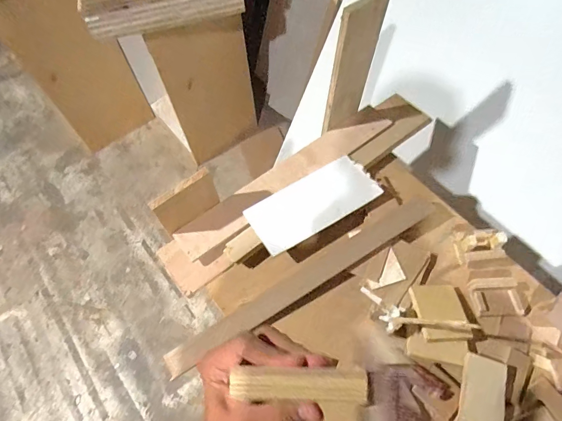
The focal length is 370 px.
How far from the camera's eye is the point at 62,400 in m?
1.379

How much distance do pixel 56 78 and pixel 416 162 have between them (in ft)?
5.091

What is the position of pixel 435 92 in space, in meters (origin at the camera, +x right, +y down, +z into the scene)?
(0.456, -0.349, 1.110)

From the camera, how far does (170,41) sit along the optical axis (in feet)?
4.029

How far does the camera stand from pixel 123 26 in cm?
108.6

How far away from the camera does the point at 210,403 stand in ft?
0.927

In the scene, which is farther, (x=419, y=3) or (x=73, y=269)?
(x=73, y=269)

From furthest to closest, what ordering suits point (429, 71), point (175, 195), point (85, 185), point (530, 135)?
point (85, 185) → point (429, 71) → point (530, 135) → point (175, 195)

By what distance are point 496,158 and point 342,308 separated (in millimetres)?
684

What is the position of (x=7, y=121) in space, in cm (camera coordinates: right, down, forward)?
(-153.7, -49.9, 198.8)

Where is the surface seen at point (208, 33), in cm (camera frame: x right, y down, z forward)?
(-25.2, -61.4, 125.9)

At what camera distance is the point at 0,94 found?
2.052m

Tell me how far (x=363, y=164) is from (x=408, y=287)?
28.5 centimetres

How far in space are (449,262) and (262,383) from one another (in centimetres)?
63.6

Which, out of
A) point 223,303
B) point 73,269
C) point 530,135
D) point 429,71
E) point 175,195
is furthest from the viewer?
point 73,269

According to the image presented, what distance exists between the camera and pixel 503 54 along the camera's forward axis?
3.160 ft

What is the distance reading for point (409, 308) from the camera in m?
0.711

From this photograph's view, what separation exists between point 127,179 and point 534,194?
165.8 centimetres

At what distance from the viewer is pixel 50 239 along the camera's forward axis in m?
1.665

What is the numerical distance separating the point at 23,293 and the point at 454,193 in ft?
5.729

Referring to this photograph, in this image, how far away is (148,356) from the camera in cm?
145.5

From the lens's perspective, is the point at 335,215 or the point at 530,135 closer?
the point at 335,215

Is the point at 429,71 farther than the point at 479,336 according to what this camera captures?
Yes
